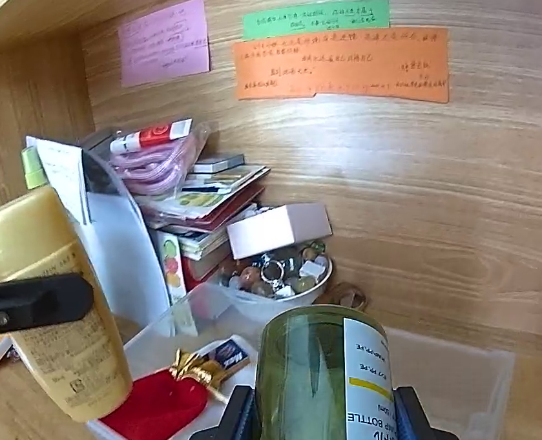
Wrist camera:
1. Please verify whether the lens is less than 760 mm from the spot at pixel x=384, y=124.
Yes
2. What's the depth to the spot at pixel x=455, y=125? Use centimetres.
Depth: 30 cm.
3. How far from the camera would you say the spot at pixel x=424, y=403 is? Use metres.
Estimated at 0.25 m.
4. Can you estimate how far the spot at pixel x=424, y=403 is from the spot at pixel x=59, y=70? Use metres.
My estimate is 0.58 m.
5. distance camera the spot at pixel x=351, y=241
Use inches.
It's about 16 in away.
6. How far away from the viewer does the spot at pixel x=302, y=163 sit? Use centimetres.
That's 40 cm.
